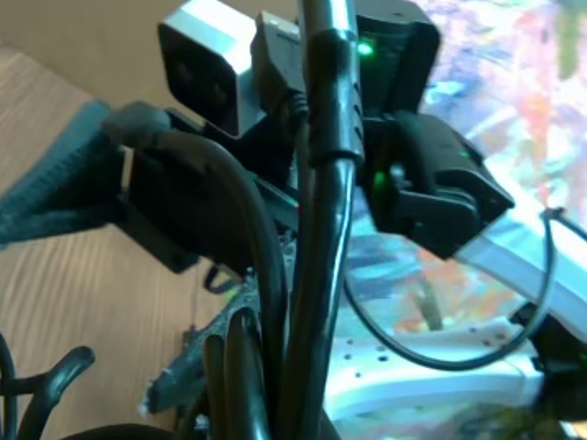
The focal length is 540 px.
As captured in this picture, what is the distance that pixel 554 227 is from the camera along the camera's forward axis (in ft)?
1.241

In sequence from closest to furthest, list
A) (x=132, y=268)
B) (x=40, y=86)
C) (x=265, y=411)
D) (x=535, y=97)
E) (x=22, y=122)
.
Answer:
(x=265, y=411), (x=132, y=268), (x=22, y=122), (x=40, y=86), (x=535, y=97)

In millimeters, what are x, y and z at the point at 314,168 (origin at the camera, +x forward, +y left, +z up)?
(83, -3, 8)

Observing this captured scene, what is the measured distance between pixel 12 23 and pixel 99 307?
1.614 ft

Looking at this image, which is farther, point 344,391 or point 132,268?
point 132,268

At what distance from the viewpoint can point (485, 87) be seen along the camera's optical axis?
0.916 meters

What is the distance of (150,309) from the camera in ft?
2.046

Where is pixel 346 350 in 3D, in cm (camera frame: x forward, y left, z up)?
(45.1, -4.3, -10.9)

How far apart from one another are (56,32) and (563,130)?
871mm

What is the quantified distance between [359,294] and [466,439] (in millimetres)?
649

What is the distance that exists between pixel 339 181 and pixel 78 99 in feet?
2.760

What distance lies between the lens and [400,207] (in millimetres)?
304

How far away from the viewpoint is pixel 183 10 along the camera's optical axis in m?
0.204

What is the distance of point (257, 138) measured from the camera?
0.787 feet

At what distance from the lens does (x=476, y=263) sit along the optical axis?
0.365 m

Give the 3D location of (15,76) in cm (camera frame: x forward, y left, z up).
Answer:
(75.5, 40.4, 20.9)

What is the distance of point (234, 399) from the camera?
0.258 feet

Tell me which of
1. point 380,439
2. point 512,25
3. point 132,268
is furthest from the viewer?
point 380,439

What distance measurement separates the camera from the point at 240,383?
0.080 meters

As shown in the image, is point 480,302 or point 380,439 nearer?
point 480,302

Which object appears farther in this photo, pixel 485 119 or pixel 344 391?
pixel 485 119

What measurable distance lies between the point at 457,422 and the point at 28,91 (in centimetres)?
133.0

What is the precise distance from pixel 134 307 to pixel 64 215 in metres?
0.394
